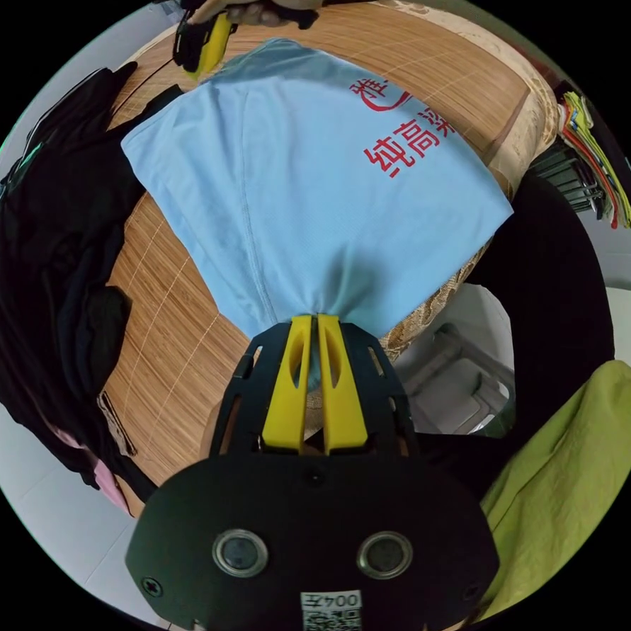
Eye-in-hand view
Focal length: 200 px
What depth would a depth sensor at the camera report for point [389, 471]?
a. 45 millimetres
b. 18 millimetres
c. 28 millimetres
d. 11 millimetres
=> a. 45 millimetres
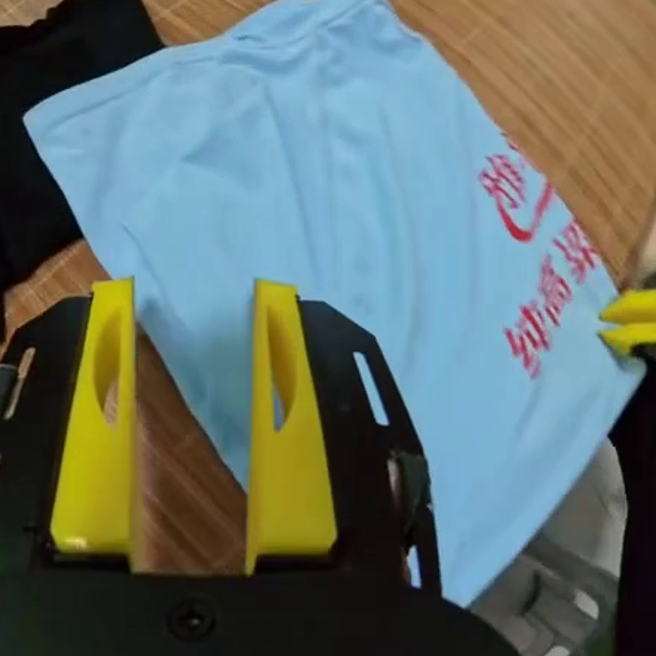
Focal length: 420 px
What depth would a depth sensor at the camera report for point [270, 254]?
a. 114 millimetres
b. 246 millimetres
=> b. 246 millimetres
